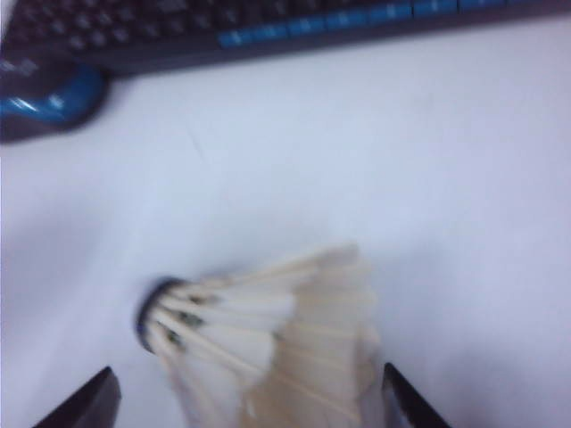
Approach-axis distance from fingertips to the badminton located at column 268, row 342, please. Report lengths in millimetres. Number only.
33

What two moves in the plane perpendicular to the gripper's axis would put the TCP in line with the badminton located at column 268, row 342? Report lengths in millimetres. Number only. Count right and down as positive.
(1, 29)

